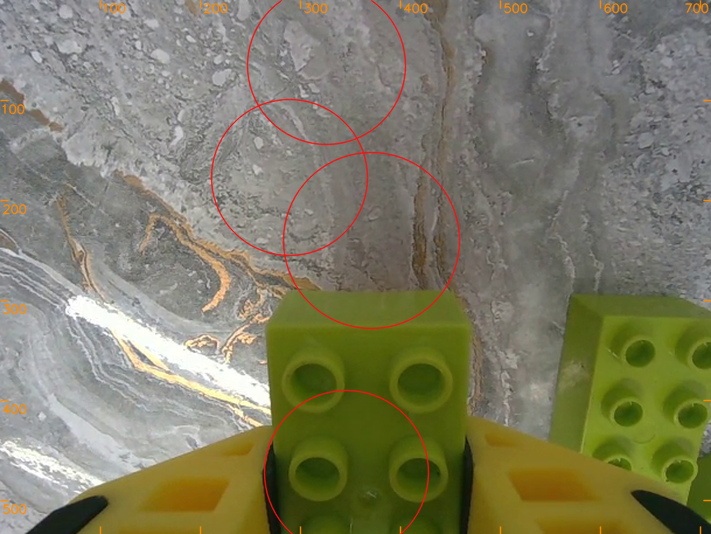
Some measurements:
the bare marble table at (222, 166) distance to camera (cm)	12.1
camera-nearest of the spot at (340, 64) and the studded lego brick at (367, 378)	studded lego brick at (367, 378)
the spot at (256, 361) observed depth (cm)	13.4
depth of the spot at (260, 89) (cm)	11.6
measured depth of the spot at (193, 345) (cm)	13.3
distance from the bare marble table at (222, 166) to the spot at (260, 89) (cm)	2.2
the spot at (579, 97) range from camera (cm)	11.5
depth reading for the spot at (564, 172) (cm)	12.0
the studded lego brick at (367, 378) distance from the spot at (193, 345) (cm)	7.7
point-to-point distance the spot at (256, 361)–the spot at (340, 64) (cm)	8.5
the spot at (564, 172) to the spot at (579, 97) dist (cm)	1.9
